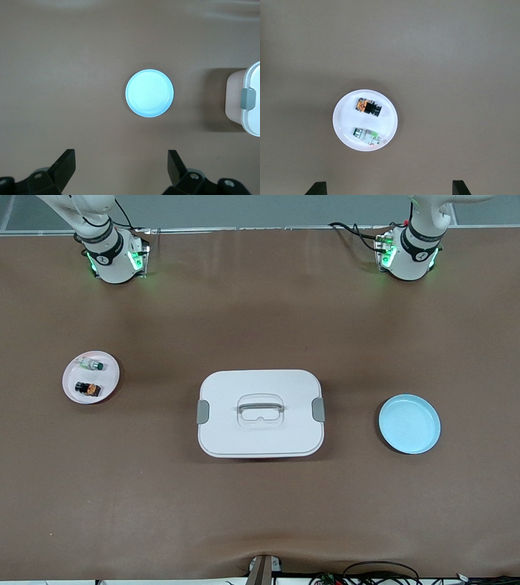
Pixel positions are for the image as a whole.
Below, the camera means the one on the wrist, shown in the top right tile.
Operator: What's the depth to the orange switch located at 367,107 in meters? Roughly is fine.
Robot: 0.61
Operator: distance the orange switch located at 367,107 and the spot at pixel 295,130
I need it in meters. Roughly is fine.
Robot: 0.23
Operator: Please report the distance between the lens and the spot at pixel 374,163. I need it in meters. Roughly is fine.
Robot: 0.65
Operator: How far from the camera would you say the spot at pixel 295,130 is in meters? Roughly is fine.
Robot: 0.64
